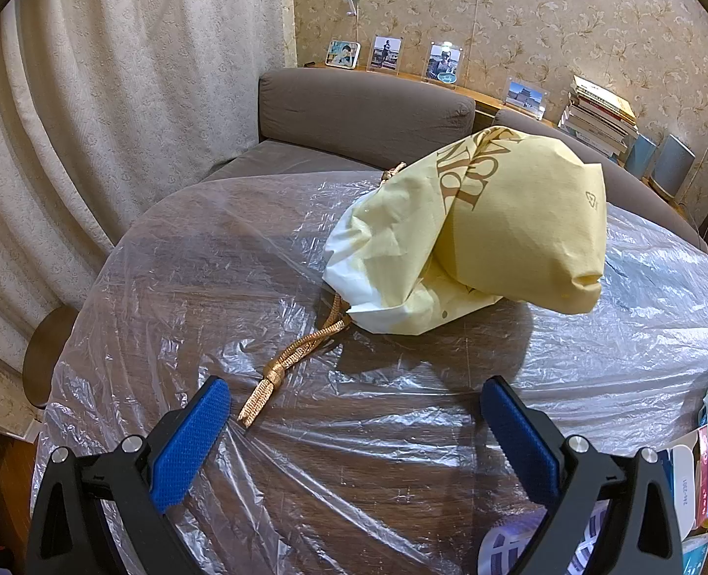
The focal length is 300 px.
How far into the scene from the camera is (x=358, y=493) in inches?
3.42

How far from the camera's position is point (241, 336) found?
0.415ft

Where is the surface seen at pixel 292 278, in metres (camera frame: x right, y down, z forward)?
(-0.030, -0.004, 0.146)

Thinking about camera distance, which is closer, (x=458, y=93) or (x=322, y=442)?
(x=322, y=442)

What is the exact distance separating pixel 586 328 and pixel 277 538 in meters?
0.175

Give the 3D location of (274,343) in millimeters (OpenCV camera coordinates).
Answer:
(-34, 24, 125)

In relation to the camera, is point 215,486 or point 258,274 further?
point 258,274

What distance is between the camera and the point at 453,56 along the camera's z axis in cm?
85.7

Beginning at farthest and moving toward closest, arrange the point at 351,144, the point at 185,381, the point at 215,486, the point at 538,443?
1. the point at 351,144
2. the point at 185,381
3. the point at 215,486
4. the point at 538,443

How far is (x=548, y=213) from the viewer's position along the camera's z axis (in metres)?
0.082

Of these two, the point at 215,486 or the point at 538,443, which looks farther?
the point at 215,486

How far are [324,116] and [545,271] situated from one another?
121.1cm

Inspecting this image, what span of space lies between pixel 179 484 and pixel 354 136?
117.9 centimetres

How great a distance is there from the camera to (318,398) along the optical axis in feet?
0.360

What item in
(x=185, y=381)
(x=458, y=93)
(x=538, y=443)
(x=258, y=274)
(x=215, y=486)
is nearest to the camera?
(x=538, y=443)

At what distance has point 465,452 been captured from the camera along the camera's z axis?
95 millimetres

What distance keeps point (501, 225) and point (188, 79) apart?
1244 millimetres

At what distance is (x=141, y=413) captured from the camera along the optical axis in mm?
100

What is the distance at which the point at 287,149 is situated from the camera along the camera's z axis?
3.965 ft

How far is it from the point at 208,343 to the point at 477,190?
127 mm

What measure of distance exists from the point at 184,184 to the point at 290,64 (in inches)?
32.80

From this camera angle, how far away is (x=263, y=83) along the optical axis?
112.4 cm

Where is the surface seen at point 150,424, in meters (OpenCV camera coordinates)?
(-0.088, 0.058, 0.098)
